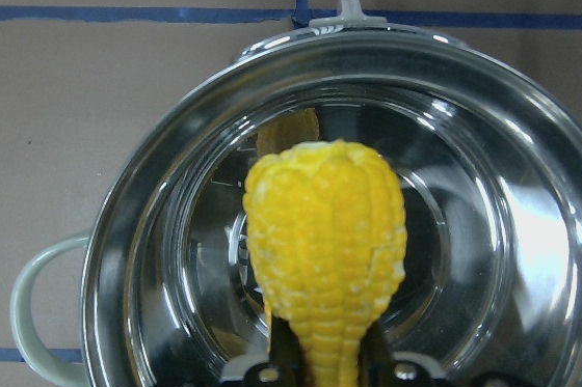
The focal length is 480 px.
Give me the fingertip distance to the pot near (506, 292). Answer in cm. 13.7 centimetres.
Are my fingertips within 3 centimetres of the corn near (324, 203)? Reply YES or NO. NO.
